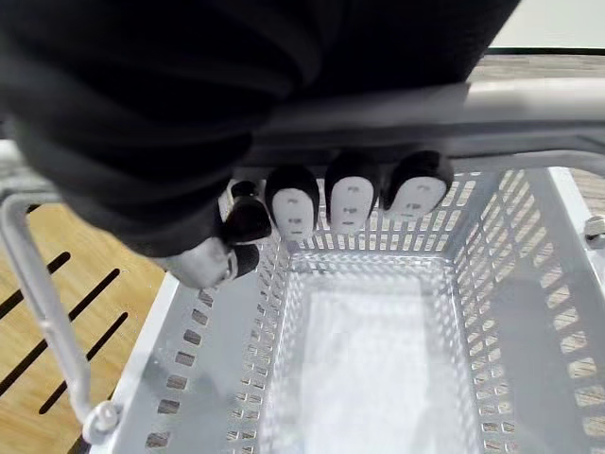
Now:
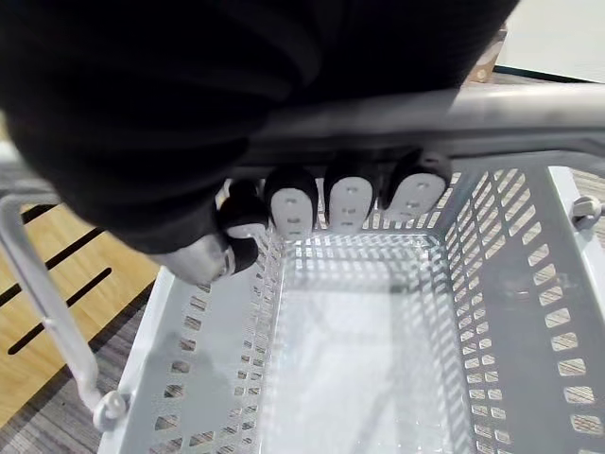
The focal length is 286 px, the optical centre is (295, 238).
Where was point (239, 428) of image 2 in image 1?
out of view
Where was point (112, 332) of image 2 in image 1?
hidden
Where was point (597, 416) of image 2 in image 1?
out of view
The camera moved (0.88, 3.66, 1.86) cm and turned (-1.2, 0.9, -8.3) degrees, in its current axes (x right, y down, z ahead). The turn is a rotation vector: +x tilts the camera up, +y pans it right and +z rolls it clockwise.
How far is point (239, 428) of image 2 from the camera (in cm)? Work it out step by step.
Same point in image 1: out of view, so can't triangulate
Depth ≈ 24.9 cm
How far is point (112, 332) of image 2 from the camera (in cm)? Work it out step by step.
Same point in image 1: hidden, so can't triangulate
Depth ≈ 60.5 cm
